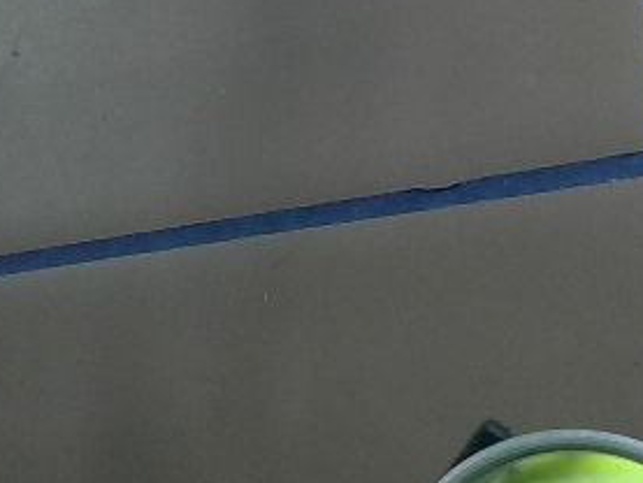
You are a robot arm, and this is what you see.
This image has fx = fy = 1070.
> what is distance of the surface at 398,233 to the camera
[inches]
~17.4 inches.
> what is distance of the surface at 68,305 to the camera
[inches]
~20.2 inches.
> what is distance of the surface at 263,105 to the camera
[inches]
~19.1 inches.
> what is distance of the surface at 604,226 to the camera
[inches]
~15.9 inches.
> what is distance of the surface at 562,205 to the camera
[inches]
~16.2 inches.
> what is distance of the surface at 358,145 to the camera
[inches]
~18.1 inches.
